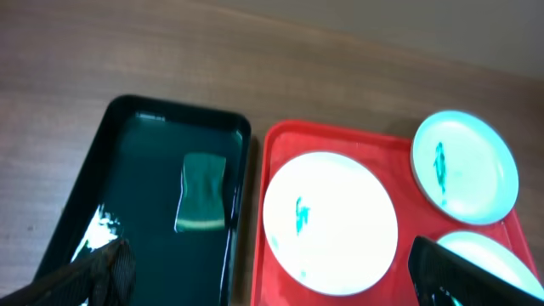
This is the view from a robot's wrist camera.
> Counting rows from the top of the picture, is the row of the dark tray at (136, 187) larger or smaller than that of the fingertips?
Smaller.
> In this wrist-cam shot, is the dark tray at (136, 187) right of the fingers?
No.
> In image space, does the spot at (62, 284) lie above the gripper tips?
No.
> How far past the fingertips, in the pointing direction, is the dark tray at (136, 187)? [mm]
221 mm.
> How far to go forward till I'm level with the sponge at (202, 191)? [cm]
21 cm.
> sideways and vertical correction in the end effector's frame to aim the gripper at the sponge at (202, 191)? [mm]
Left by 84 mm, down by 116 mm.
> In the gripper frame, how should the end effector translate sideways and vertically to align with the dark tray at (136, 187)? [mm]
Left by 171 mm, down by 118 mm.
